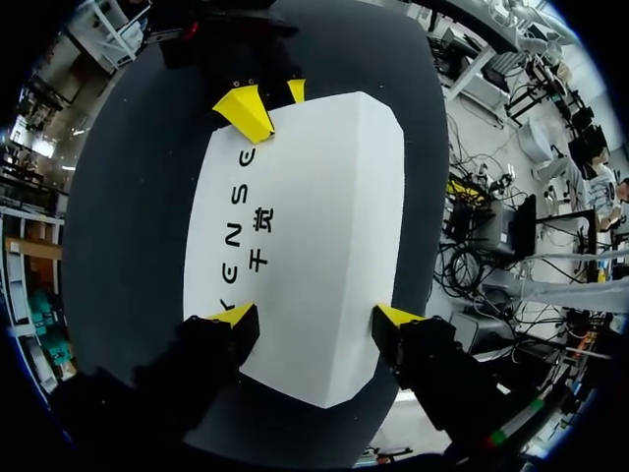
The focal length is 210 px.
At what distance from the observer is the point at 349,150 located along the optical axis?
0.310 ft

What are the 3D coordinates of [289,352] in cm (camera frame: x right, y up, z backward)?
(-1.4, -6.4, -9.6)

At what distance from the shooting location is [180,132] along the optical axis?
200 millimetres

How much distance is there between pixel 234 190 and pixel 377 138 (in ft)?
0.319

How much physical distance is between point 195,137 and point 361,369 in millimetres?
277

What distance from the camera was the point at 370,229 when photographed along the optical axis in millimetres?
98

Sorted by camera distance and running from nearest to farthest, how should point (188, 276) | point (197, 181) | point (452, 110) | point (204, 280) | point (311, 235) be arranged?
point (311, 235), point (204, 280), point (188, 276), point (197, 181), point (452, 110)

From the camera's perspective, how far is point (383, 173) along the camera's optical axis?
107 millimetres

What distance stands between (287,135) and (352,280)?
9.2 centimetres

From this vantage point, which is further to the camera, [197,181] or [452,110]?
[452,110]

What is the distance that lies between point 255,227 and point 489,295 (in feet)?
3.848

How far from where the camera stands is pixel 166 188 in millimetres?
193

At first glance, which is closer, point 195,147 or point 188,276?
point 188,276

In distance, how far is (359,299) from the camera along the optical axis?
0.311 feet

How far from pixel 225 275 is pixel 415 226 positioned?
0.180m

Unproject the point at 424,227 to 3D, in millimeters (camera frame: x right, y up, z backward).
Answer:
(113, 4, -198)

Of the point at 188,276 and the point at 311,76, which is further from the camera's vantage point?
the point at 311,76

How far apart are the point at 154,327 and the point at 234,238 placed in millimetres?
200

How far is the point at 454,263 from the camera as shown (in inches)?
32.89

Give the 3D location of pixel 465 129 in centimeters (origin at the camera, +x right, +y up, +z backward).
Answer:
(105.4, 72.0, -105.8)

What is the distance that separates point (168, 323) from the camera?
0.180 meters

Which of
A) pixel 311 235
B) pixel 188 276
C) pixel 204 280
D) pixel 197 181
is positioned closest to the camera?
pixel 311 235

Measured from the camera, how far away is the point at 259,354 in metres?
0.103
